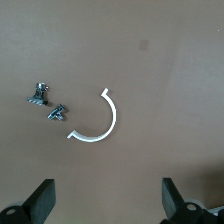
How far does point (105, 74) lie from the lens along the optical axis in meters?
0.547

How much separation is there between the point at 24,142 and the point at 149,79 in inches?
17.76

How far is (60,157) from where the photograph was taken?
0.600 meters

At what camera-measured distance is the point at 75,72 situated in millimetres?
555

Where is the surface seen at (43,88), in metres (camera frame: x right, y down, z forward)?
(-0.210, -0.072, 0.566)

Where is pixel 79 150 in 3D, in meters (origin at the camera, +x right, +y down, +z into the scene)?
(-0.106, 0.126, 0.591)

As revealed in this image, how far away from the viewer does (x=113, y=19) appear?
1.711 ft

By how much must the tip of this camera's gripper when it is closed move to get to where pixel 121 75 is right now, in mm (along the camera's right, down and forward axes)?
(31, -172, 378)

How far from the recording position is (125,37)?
1.722ft

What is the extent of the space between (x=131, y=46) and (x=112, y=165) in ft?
1.224

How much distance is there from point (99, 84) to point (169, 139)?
27.5 cm

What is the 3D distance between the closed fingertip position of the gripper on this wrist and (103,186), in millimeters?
474

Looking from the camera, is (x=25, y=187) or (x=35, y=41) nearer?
(x=35, y=41)

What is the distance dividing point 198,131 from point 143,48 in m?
0.301

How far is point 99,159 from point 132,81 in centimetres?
26.7

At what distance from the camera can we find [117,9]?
0.516m

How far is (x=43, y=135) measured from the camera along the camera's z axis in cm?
59.5

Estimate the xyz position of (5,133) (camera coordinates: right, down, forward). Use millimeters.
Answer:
(-348, 70, 607)

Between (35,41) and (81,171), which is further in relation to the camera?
(81,171)

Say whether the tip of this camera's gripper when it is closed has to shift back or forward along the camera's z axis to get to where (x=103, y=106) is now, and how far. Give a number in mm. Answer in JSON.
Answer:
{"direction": "forward", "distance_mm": 398}

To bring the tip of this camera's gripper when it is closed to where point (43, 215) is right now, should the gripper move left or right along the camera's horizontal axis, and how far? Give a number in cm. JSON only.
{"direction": "left", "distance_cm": 4.6}

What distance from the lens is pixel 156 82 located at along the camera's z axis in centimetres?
53.5

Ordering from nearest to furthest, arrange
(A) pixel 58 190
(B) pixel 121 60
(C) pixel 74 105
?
(B) pixel 121 60, (C) pixel 74 105, (A) pixel 58 190

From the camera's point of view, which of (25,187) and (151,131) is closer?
(151,131)

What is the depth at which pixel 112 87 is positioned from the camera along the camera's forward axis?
1.805 feet

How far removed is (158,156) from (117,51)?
1.139 ft

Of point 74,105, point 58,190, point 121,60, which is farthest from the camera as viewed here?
point 58,190
